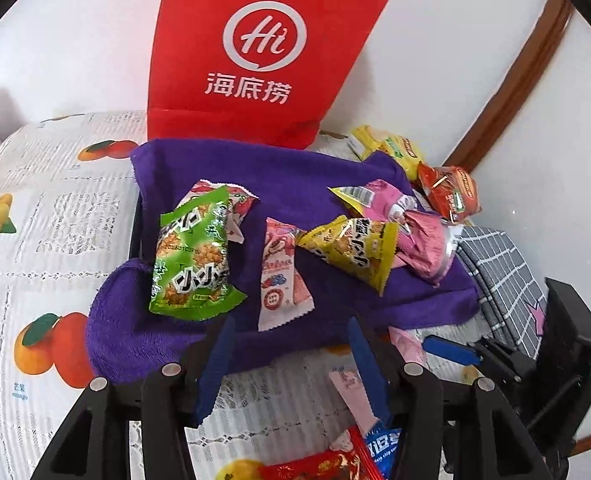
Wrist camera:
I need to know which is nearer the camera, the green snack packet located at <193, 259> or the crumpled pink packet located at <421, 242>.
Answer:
the green snack packet
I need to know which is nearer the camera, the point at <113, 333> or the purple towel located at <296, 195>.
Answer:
the point at <113, 333>
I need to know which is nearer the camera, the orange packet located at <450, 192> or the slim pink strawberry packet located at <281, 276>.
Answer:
the slim pink strawberry packet
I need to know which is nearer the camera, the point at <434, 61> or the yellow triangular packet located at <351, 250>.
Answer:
the yellow triangular packet located at <351, 250>
